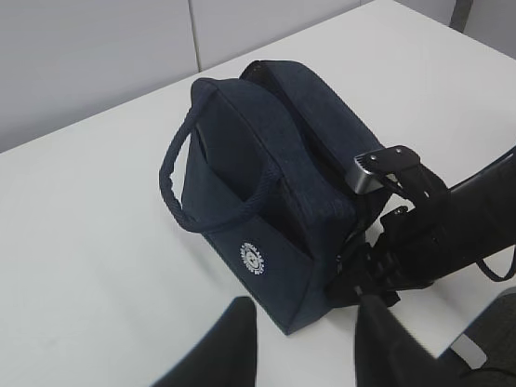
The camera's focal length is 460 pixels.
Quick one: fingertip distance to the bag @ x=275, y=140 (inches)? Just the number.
10.1

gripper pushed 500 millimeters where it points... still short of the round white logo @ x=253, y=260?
No.

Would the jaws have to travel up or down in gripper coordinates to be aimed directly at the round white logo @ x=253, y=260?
down

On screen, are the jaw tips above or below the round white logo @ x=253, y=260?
Below.

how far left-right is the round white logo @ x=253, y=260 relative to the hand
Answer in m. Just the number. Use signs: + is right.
-0.046

